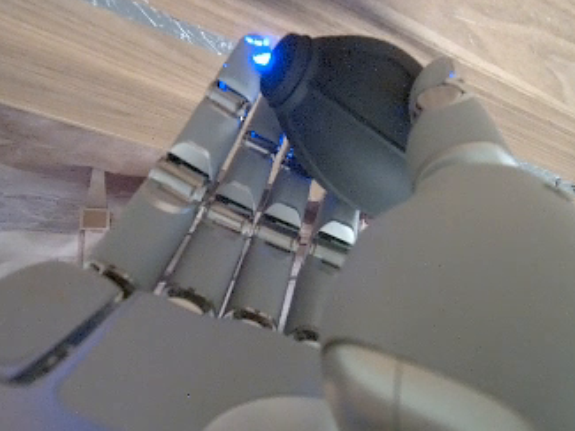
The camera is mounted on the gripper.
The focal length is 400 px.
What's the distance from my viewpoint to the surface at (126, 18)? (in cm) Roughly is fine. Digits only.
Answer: 23
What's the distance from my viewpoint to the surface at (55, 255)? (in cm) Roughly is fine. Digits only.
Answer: 38
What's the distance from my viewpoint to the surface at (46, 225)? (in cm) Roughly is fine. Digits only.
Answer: 39
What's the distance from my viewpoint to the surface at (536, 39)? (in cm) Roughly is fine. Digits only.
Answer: 20
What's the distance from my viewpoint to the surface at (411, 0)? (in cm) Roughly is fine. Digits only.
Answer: 19
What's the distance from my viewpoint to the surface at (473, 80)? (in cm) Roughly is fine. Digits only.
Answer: 23
